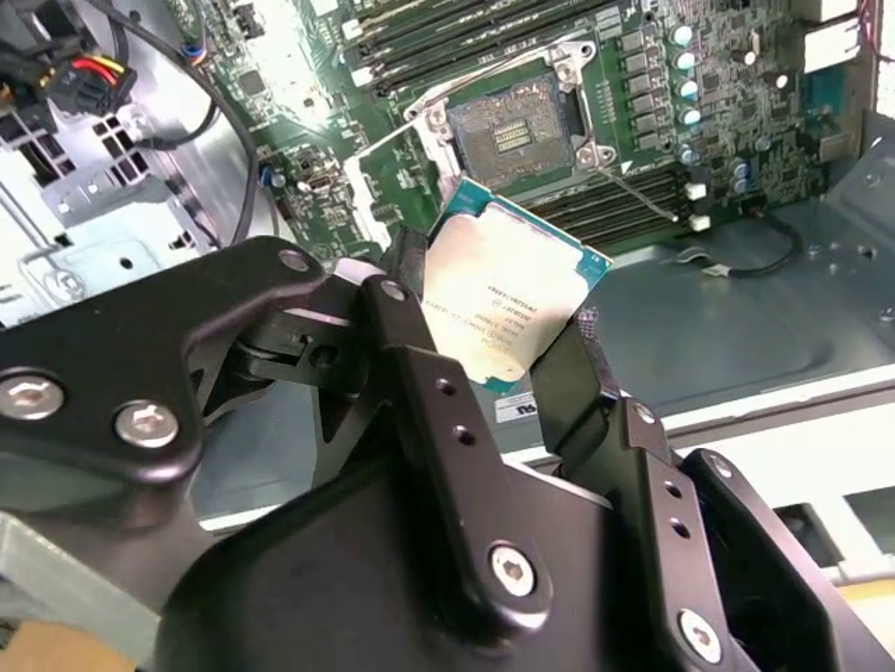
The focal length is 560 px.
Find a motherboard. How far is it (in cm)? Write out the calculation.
Position in the image: (585, 108)
Edges: (251, 130), (839, 130)
Size in pixels = 839 - 251 = 588 px
Actual size ≈ 30.8 cm
Distance from the camera = focal length · actual size / size in pixels = 560 · 30.8 / 588 = 29.3 cm
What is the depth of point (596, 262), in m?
0.143
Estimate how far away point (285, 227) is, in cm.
35.4
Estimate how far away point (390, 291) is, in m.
0.111
